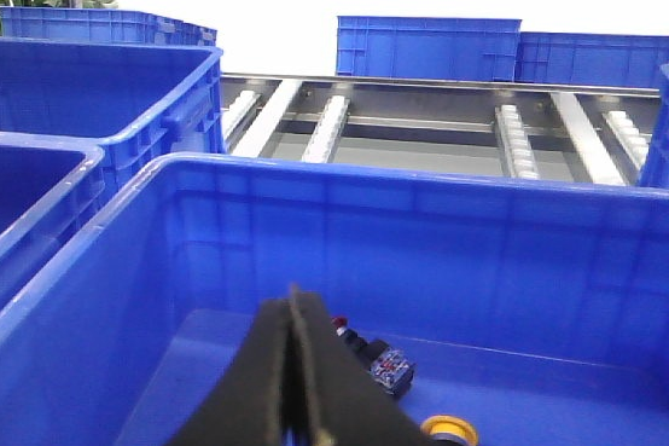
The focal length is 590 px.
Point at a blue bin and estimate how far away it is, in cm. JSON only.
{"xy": [522, 294], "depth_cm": 47.7}
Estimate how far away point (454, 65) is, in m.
1.425
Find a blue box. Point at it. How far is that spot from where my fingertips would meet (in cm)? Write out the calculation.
Where the fingertips would meet: pixel (294, 341), depth ≈ 11.7 cm
Blue box: pixel (418, 47), depth ≈ 143.3 cm
Forward = object depth − fingertip depth = 143.3 − 11.7 = 131.6 cm
Right of the fingertips ≈ 33.2 cm
Down from the fingertips ≈ -34.5 cm
Distance = √(forward² + right² + down²) = √(131.6² + 33.2² + (-34.5)²) = 140.0 cm
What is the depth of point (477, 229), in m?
0.460
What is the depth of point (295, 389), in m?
0.094
